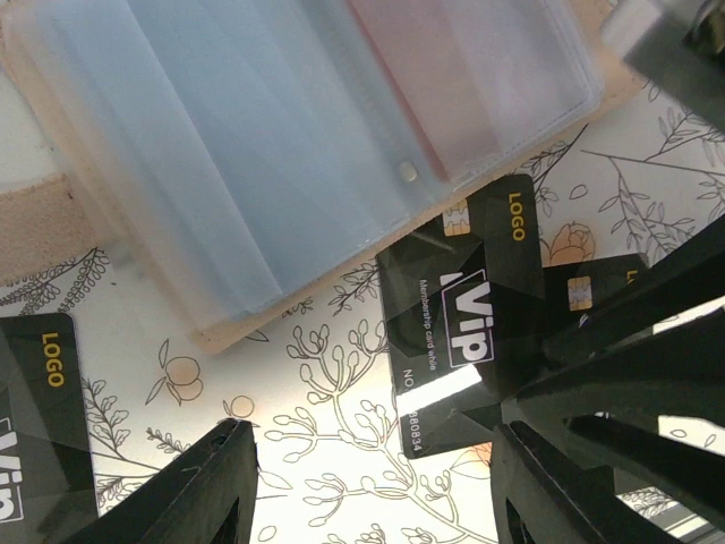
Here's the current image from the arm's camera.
Output the position of the black Vip card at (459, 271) minus the position of the fingertips, along camera axes x right, y down, z forward, in centimeters. [2.7, -3.4, 6.0]
